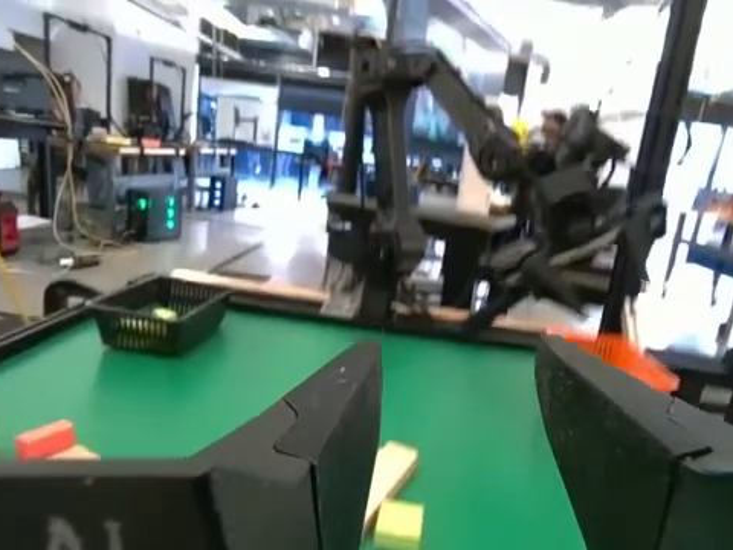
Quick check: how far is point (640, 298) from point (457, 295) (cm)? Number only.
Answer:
47.0
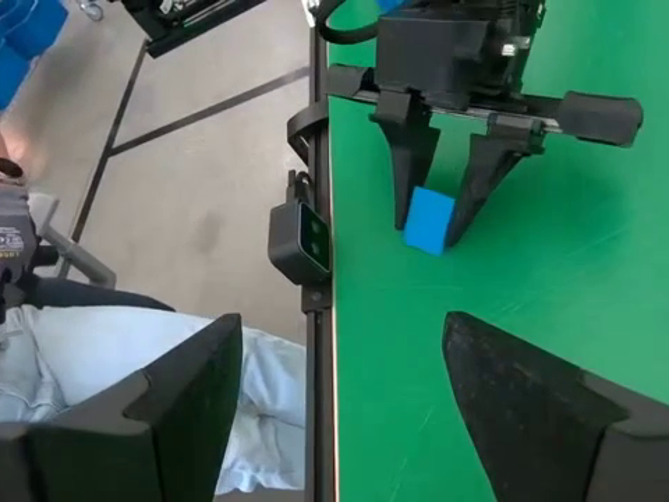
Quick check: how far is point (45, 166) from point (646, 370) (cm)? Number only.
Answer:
291.3
